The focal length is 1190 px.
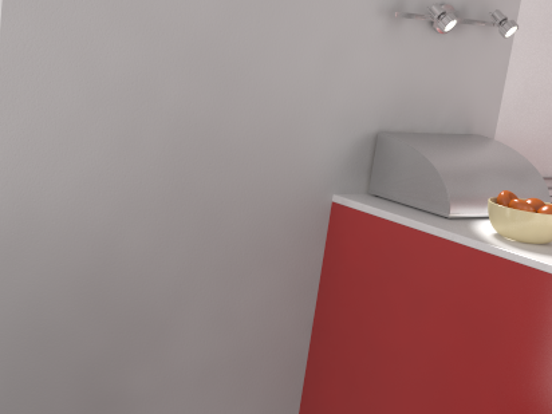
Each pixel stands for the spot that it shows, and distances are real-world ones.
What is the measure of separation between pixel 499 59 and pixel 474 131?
216mm

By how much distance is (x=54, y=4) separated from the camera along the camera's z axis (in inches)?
103

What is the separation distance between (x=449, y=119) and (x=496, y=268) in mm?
758

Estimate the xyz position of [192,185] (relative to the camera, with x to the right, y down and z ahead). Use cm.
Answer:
(-21, -5, 297)

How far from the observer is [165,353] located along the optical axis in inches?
120

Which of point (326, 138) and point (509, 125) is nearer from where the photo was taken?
point (326, 138)

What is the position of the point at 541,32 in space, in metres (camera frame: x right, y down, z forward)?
(0.78, -0.51, 3.67)

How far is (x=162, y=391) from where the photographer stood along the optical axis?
3.07 metres

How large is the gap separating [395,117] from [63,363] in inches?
46.1

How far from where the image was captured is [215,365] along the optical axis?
3.16 m

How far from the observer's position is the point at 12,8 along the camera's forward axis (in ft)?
8.40

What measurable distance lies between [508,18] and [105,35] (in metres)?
1.35

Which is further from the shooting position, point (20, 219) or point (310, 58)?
point (310, 58)

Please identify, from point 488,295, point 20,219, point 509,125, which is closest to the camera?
point 20,219

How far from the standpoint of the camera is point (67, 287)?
9.20ft

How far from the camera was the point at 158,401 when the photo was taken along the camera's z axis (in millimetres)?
3063

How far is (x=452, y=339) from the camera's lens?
296 cm

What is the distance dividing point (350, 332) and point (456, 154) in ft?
1.82

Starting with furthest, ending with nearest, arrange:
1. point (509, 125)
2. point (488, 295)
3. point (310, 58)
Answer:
point (509, 125), point (310, 58), point (488, 295)

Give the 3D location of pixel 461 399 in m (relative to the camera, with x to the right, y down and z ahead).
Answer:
(0.45, 0.47, 2.94)

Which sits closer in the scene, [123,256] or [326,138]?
[123,256]

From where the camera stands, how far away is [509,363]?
9.28 feet

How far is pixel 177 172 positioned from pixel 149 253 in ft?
0.70
